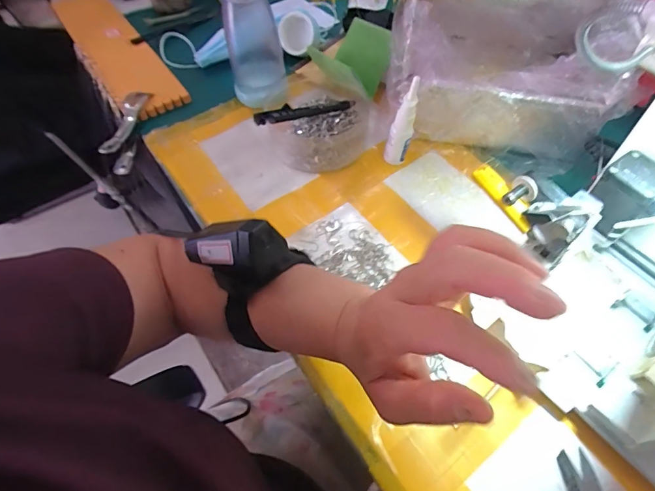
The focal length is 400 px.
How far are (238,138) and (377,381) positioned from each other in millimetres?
414

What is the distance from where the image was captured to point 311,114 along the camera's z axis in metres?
0.476

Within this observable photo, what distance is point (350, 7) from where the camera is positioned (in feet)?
2.255

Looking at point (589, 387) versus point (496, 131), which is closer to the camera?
point (589, 387)

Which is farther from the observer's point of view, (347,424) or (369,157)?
(369,157)

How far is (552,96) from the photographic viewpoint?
0.410 m

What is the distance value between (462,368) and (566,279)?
0.121 meters

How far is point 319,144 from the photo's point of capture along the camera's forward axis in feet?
1.535

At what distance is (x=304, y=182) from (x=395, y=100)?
0.470ft

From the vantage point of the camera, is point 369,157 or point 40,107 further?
point 40,107

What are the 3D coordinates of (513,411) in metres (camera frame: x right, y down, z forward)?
(0.149, 0.132, 0.310)

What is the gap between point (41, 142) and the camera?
0.995 m

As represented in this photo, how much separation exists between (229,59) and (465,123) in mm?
379

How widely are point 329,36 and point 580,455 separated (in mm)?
688

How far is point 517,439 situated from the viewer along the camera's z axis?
0.974 feet

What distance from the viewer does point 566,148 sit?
451 mm

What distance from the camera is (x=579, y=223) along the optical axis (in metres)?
0.243

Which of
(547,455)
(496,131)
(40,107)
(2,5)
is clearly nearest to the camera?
(547,455)

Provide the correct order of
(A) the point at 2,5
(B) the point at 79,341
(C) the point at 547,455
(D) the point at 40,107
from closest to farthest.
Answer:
1. (B) the point at 79,341
2. (C) the point at 547,455
3. (D) the point at 40,107
4. (A) the point at 2,5

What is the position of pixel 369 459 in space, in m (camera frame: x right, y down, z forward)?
(0.032, 0.161, 0.301)

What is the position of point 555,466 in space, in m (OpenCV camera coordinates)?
(0.170, 0.164, 0.285)

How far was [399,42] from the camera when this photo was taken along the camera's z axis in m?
0.419

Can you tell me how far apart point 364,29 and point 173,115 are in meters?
0.294
